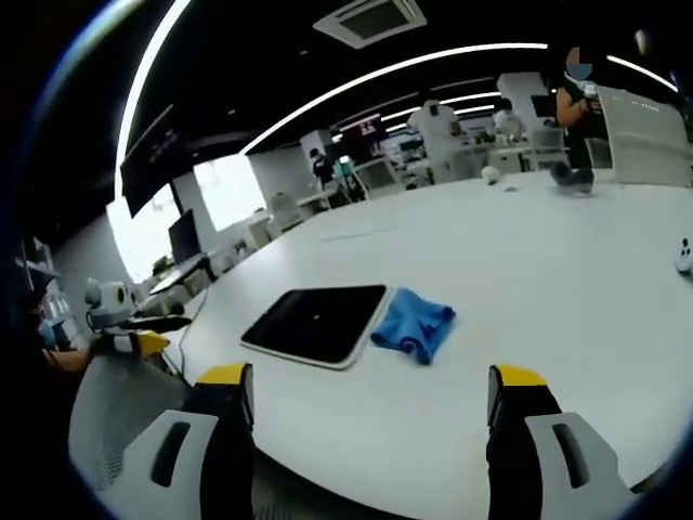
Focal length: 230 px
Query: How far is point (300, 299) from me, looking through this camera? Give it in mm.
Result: It's about 408 mm away.
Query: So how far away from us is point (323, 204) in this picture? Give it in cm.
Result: 447.5 cm, roughly.
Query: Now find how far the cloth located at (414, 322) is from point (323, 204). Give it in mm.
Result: Somewhere around 4518 mm.
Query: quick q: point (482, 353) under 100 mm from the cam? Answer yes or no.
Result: no
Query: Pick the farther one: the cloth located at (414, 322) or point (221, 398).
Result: Farther: the cloth located at (414, 322)
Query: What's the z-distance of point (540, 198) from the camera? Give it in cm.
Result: Estimated at 48.4 cm.
